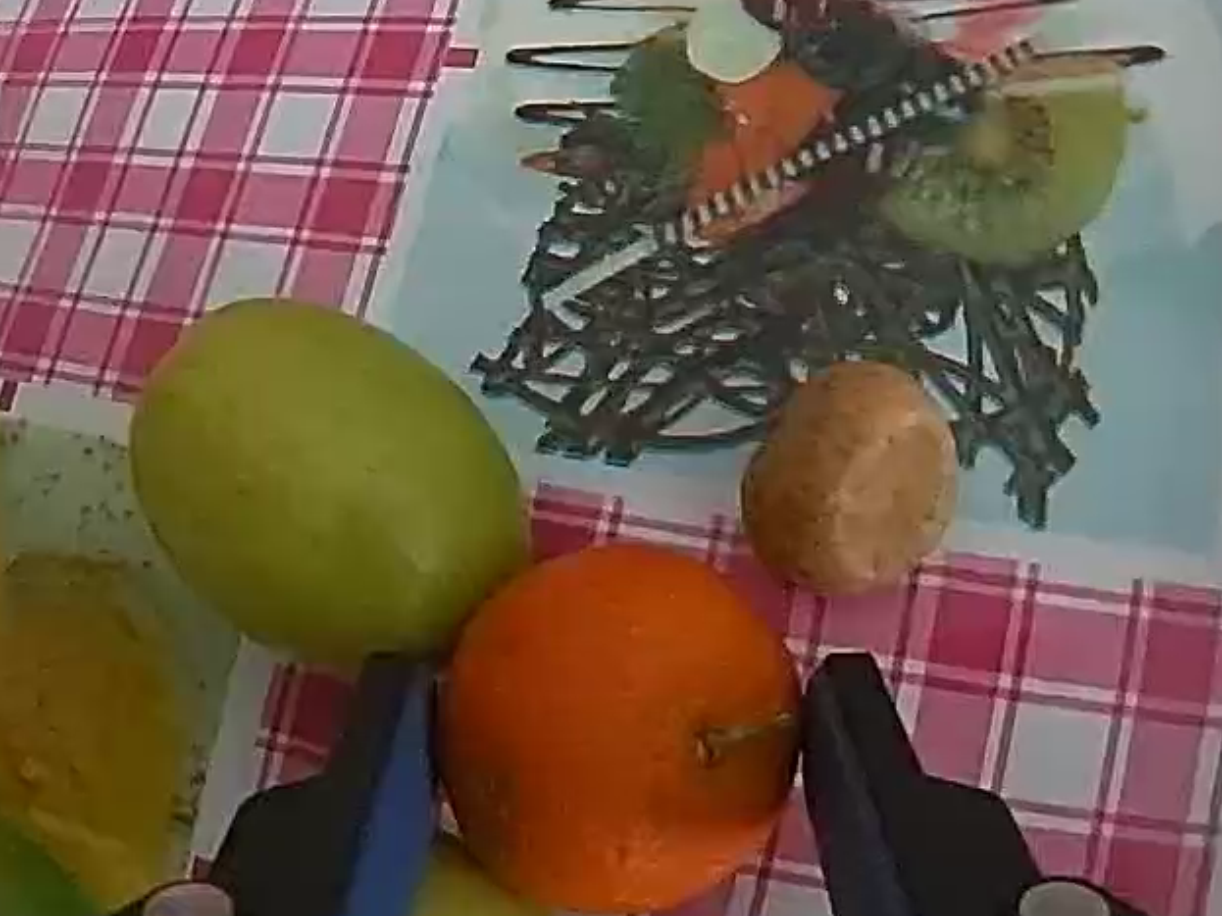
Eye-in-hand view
Q: How wide is the small brown fruit where the fingers would close on it?
A: 2.3 cm.
Q: What distance is the tangerine from the camera at?
A: 11.0 cm.
Q: For this image, determine the depth of the small brown fruit.
A: 12.5 cm.
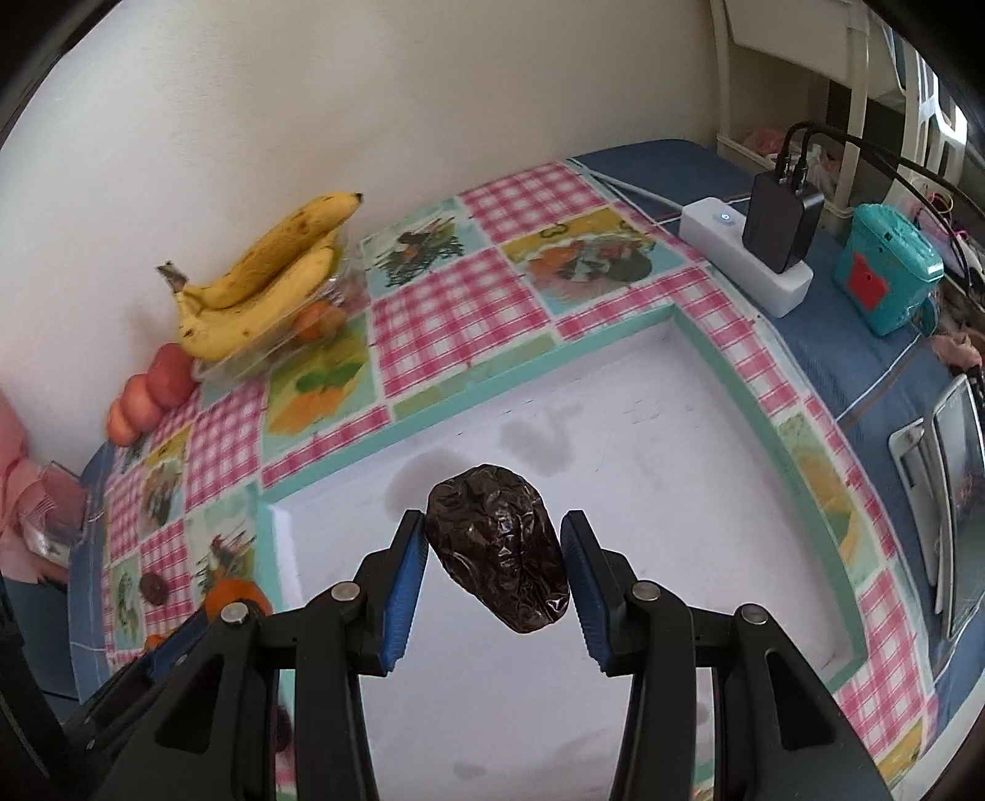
Q: How wide is the dark wrinkled fruit where the fingers would close on it?
A: 3.4 cm.
Q: What distance is the power strip from the camera at?
A: 21.1 cm.
Q: For this image, determine the depth of the dark wrinkled fruit.
A: 9.9 cm.
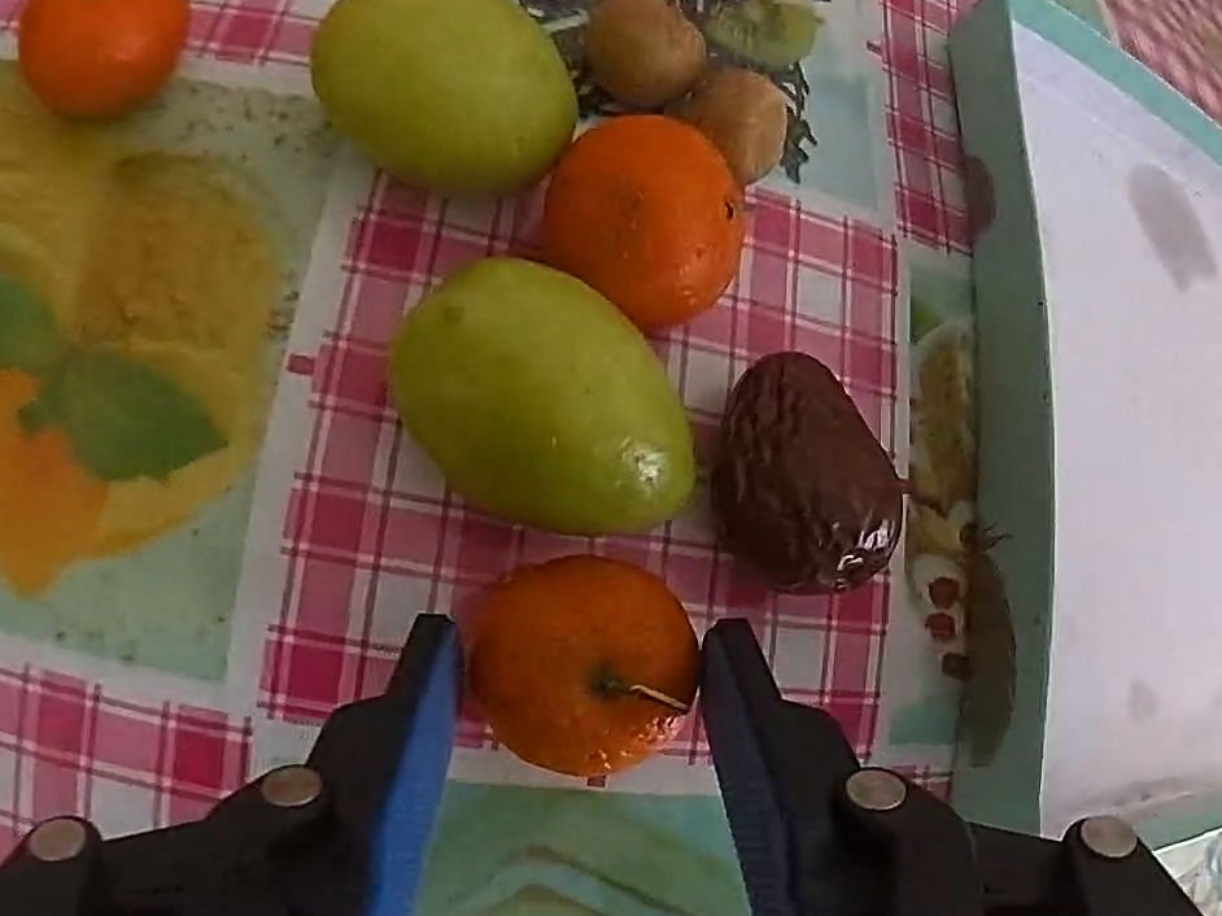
Q: How wide is the dark avocado where the fingers would close on it?
A: 3.4 cm.
Q: What distance is the dark avocado from the camera at?
A: 13.1 cm.
Q: For this image, determine the depth of the green mango.
A: 11.5 cm.
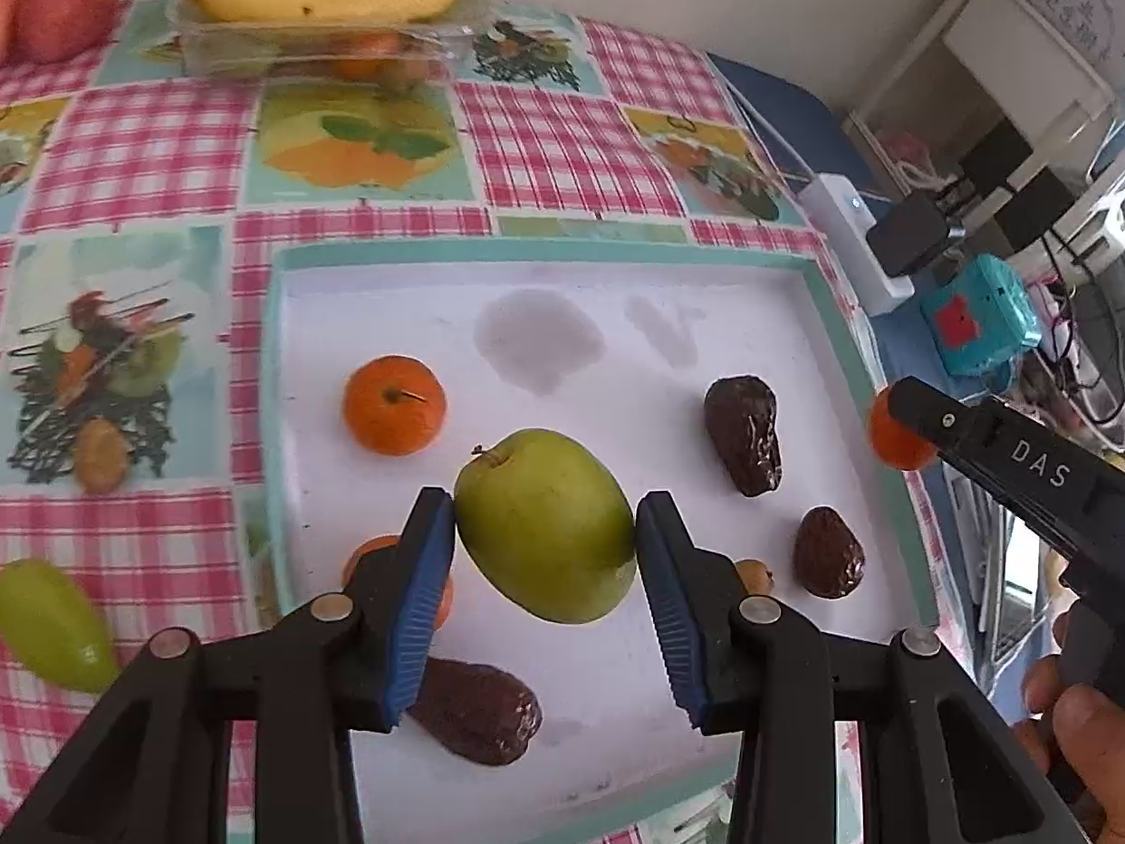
Q: How wide is the tangerine where the fingers would close on it?
A: 3.8 cm.
Q: What distance is the tangerine from the camera at?
A: 18.3 cm.
Q: For this image, determine the depth of the green apple.
A: 10.4 cm.
